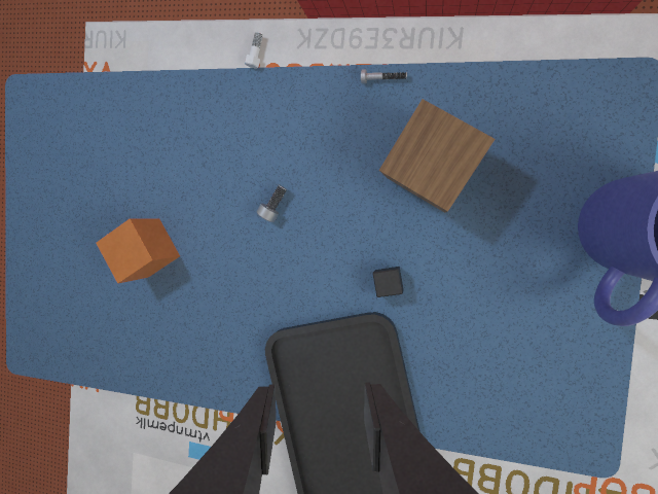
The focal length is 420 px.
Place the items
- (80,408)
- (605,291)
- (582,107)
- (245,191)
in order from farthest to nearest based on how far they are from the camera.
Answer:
(80,408) → (245,191) → (582,107) → (605,291)

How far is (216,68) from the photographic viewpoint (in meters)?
0.401

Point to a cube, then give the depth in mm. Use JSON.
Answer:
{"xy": [388, 282], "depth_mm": 353}

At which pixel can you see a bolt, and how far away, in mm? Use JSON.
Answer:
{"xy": [271, 205], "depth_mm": 383}

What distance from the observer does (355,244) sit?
1.247ft

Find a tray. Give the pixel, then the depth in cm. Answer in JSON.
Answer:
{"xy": [332, 397], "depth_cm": 39.1}

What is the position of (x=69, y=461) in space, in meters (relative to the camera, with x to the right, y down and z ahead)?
(-0.293, 0.242, 0.472)

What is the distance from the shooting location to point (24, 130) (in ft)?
1.501

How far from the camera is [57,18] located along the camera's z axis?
1525 mm

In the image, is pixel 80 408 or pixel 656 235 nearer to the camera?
pixel 656 235

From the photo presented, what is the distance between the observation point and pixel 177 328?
1.406ft

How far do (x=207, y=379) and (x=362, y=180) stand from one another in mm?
252

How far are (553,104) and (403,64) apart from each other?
12.6cm

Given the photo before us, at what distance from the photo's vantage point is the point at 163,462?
0.443 meters

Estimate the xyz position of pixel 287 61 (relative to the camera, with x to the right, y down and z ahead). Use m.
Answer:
(-0.038, -0.171, 0.385)

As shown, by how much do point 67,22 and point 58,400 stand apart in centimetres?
142.4

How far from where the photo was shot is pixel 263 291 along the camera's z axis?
40.4 centimetres

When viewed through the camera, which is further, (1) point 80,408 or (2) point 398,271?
(1) point 80,408

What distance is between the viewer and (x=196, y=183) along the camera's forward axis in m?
0.413

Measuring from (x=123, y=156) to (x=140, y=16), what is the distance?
131.2cm

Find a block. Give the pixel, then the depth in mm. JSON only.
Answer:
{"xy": [435, 155], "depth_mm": 302}
